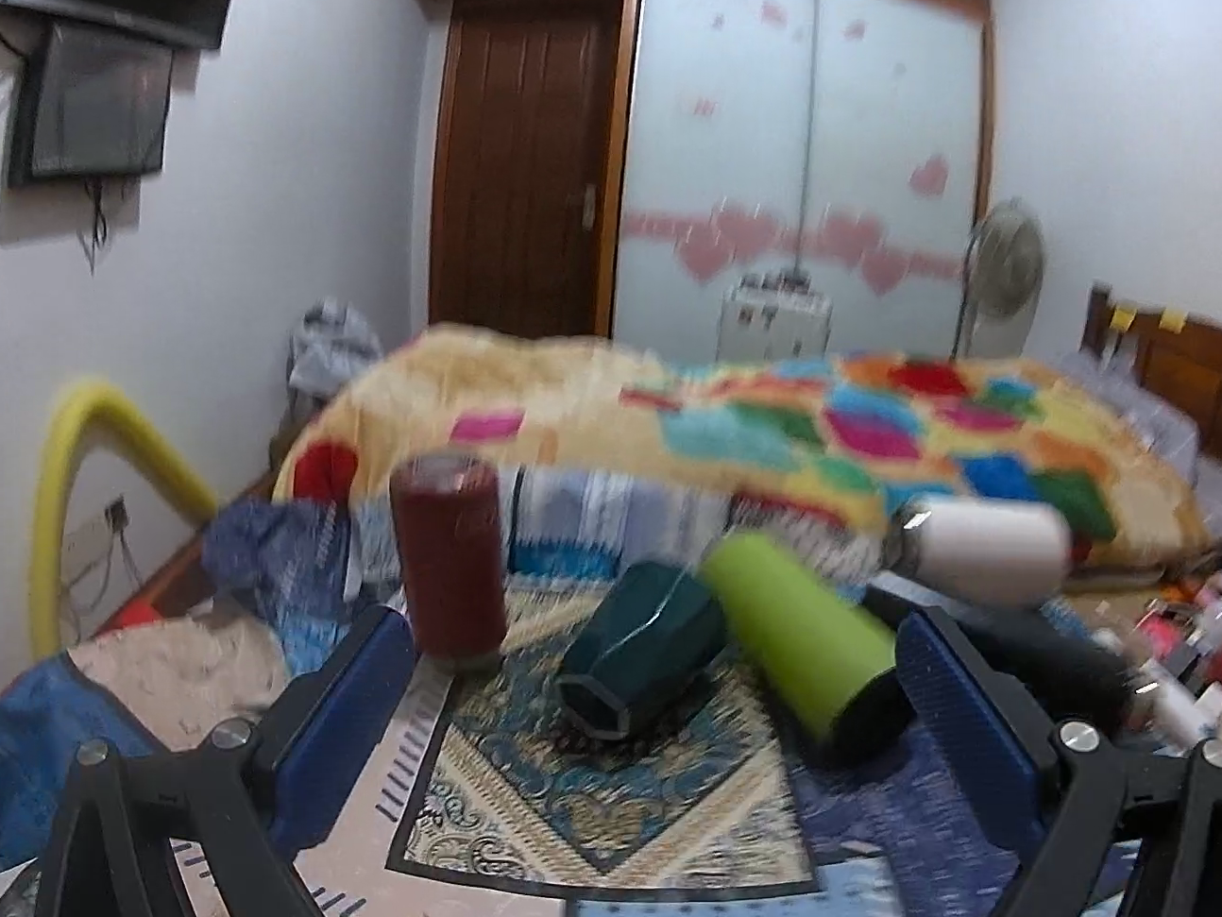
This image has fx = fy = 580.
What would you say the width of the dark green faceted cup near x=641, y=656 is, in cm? About 6.3 cm across.
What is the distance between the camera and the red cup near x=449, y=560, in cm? I'd say 28.0 cm.
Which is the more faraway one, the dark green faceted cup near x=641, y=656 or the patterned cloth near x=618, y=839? The dark green faceted cup, it's more distant.
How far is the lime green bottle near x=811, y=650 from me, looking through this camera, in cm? Around 28.0 cm.
